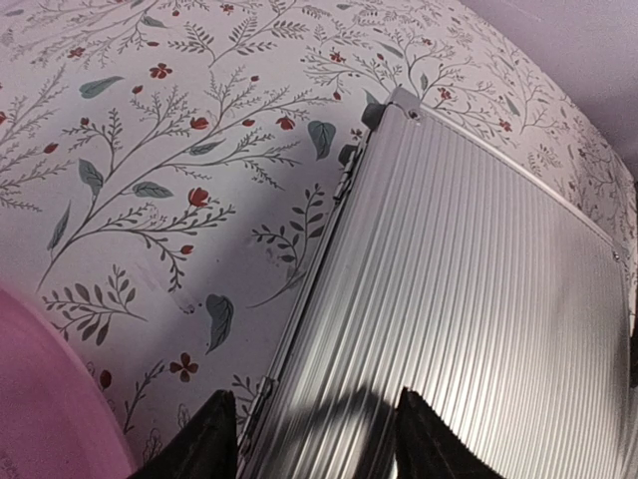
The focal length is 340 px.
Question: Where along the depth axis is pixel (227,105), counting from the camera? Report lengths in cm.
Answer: about 20.5 centimetres

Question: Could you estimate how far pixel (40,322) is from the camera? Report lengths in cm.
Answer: about 10.2 centimetres

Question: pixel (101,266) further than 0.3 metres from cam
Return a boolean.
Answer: false

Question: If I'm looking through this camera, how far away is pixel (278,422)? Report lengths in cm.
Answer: about 8.4 centimetres

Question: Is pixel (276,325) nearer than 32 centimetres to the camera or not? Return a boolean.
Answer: true

